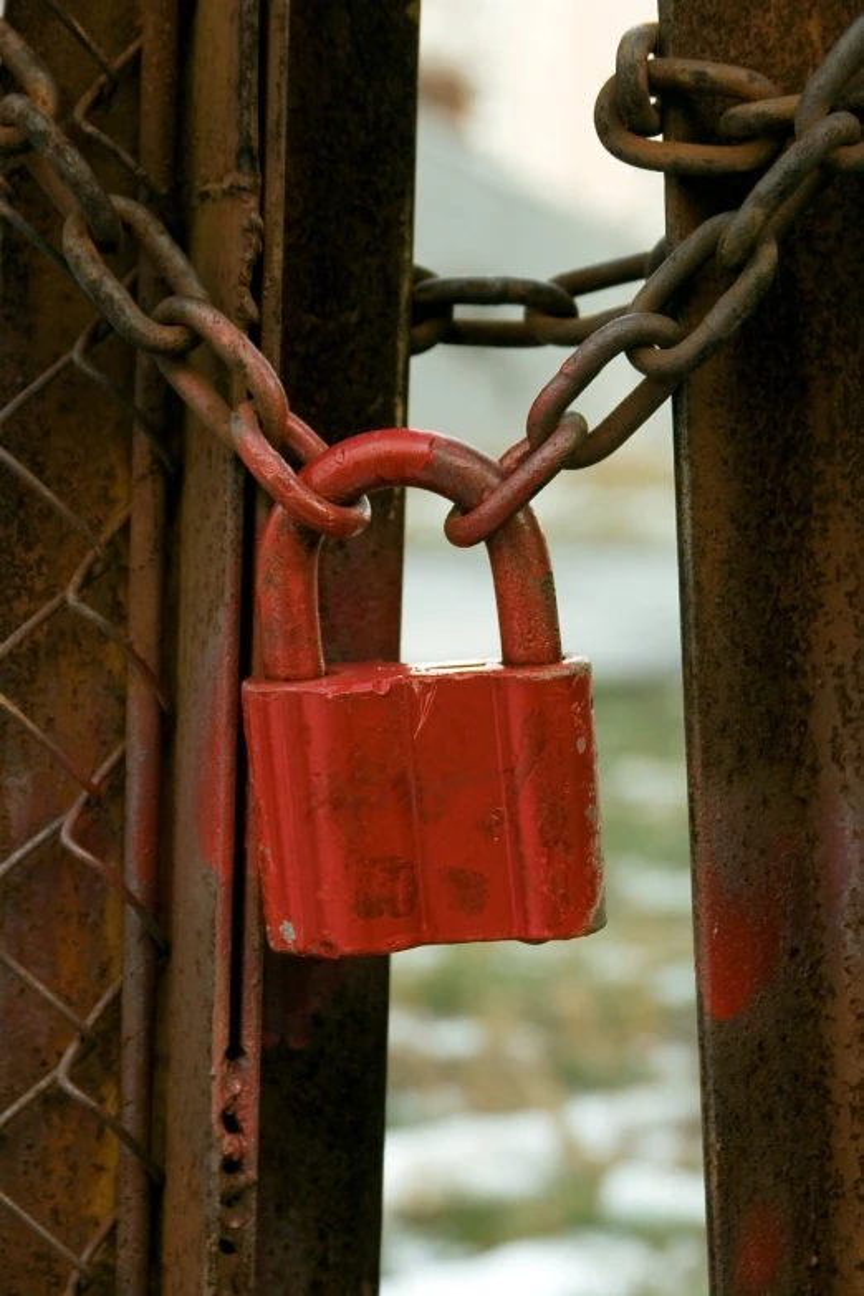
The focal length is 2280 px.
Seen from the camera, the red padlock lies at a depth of 39.2 cm.
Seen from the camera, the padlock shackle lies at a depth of 38.8 cm.
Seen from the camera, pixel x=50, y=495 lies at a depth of 43.3 cm.
